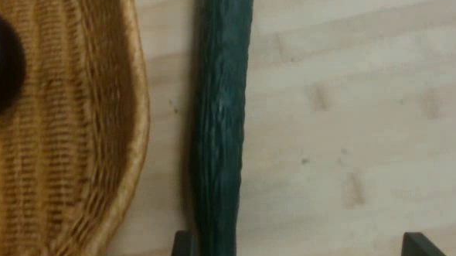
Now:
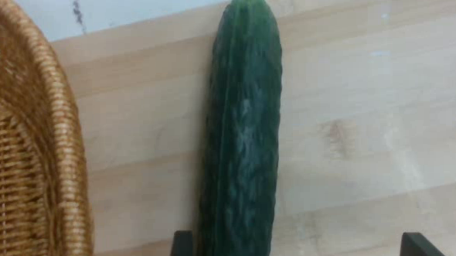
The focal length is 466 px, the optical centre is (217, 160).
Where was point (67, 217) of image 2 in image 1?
out of view
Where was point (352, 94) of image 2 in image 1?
out of view
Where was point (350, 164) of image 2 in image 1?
[302, 4]
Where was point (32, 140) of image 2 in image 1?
out of view
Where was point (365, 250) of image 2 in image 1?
[313, 54]
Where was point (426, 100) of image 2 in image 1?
out of view
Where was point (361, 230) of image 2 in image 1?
[310, 42]
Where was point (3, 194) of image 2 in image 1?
[49, 23]
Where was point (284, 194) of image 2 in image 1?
[256, 23]
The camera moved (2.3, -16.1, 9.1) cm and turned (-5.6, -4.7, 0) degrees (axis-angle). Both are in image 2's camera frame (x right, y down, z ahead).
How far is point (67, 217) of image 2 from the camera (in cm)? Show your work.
In image 1: out of view, so can't triangulate
Depth by eye ≈ 18.7 cm
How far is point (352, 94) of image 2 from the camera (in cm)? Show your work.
In image 1: out of view, so can't triangulate
Depth by eye ≈ 27.1 cm
